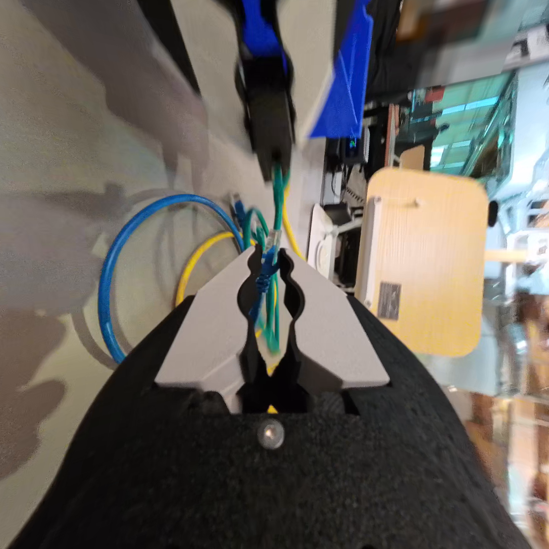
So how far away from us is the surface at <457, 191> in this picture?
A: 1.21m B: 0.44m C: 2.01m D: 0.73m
B
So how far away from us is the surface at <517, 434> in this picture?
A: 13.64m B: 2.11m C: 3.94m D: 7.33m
C
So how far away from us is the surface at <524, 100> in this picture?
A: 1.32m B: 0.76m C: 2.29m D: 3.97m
D
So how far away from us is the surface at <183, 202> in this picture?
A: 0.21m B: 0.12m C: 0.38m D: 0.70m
A
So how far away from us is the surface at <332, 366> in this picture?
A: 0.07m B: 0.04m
A
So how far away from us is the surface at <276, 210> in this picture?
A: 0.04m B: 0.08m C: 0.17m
C
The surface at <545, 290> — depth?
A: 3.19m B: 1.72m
A
